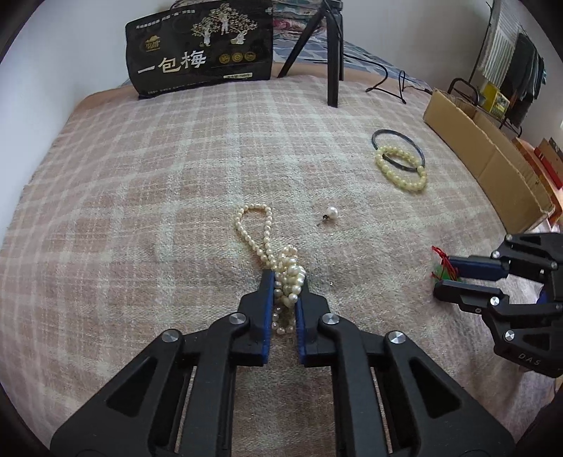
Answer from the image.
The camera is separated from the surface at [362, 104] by 278 mm.
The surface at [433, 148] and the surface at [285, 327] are 292 mm apart.
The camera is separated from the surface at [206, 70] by 263 mm.
